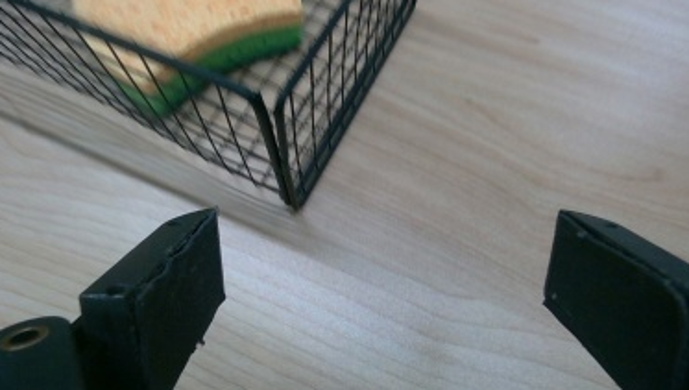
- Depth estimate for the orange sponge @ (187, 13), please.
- 7.4 inches
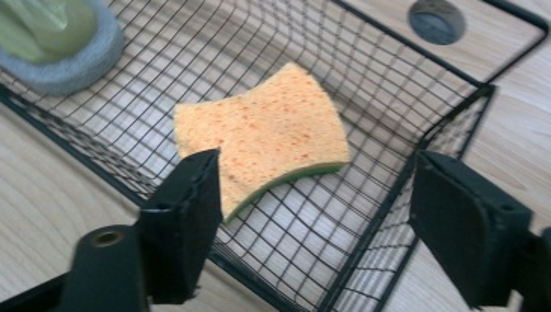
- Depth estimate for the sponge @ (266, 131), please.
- 7.8 inches
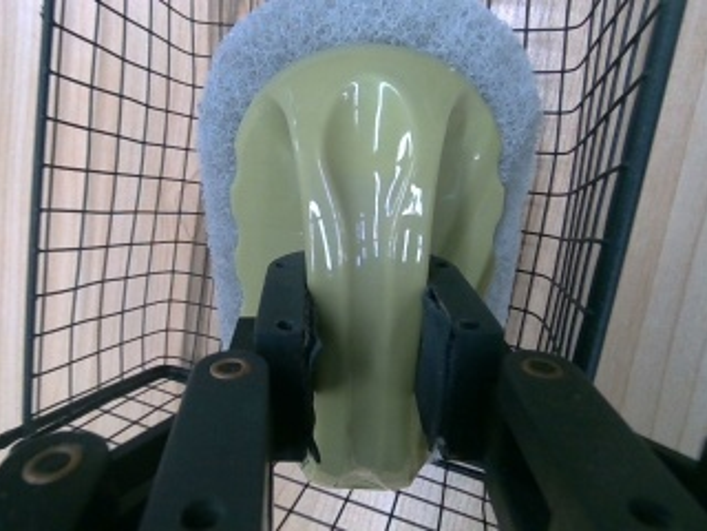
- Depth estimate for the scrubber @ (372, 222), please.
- 3.3 inches
